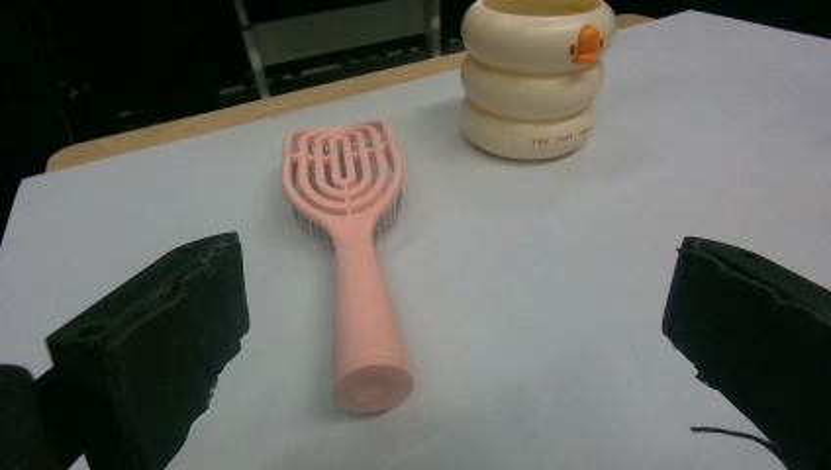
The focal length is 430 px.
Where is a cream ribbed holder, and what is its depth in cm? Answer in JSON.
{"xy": [537, 42], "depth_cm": 26.0}
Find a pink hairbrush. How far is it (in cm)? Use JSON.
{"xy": [342, 161], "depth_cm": 27.0}
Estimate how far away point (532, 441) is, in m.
0.17
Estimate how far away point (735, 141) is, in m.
0.33
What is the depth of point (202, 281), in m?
0.07
